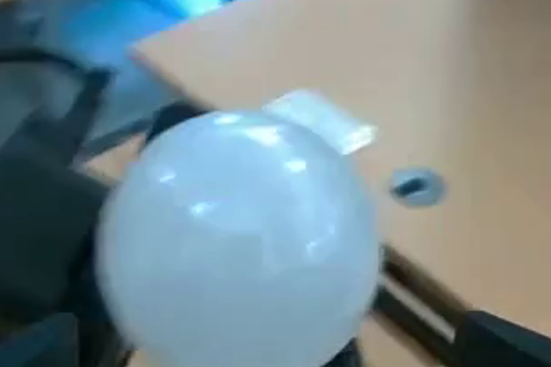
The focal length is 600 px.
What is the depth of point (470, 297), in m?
0.682
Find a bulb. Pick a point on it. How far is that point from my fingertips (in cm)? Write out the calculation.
Where the fingertips would meet: pixel (287, 342), depth ~ 10.9 cm
Bulb: pixel (239, 244), depth ~ 11.2 cm
Ahead = object depth - fingertip depth = 11.2 - 10.9 = 0.3 cm
Right of the fingertips ~ -0.9 cm
Down from the fingertips ~ -1.8 cm
Distance = sqrt(ahead**2 + right**2 + down**2) = sqrt(0.3**2 + (-0.9)**2 + (-1.8)**2) = 2.0 cm
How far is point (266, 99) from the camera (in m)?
1.028
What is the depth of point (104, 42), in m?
3.184
